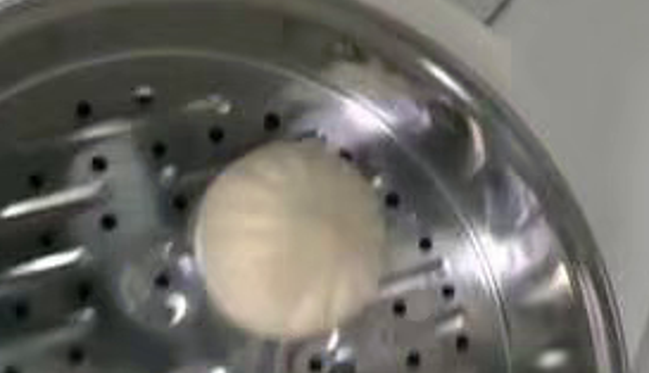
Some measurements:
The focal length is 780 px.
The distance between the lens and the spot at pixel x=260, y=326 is 29.4 cm.
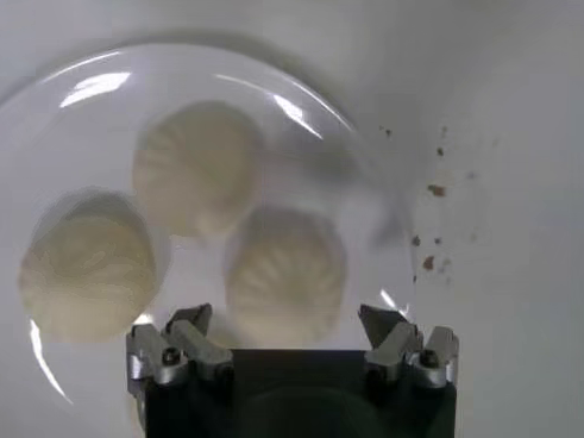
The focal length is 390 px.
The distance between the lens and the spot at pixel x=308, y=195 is 27.9 cm.
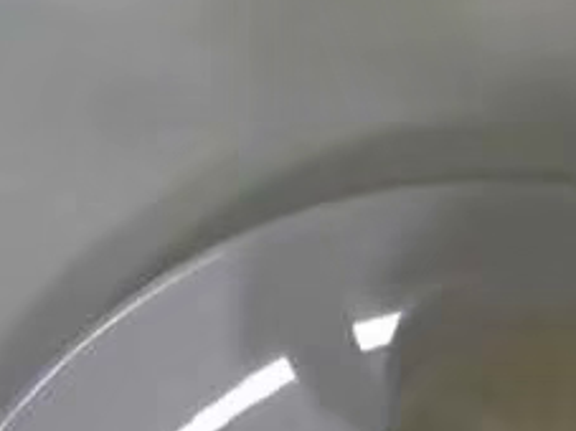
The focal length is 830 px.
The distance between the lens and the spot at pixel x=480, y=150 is 24.2 cm.
